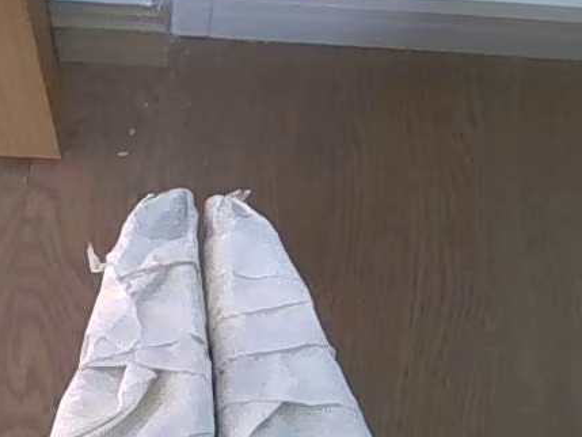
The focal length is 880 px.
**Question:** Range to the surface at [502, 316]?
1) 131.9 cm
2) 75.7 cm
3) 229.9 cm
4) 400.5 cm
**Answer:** 2)

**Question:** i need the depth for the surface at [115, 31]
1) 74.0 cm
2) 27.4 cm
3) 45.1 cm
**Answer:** 1)

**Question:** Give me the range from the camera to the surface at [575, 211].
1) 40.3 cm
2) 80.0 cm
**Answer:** 2)

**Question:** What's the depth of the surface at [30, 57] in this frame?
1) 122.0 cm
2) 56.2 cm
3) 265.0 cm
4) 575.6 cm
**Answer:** 2)

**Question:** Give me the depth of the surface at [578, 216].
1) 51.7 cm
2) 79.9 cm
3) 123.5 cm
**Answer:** 2)

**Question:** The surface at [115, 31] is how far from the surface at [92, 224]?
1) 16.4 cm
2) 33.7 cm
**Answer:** 1)

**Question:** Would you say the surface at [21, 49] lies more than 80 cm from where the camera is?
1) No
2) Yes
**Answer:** 1)

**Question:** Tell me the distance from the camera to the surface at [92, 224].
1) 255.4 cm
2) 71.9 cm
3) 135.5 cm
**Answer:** 2)

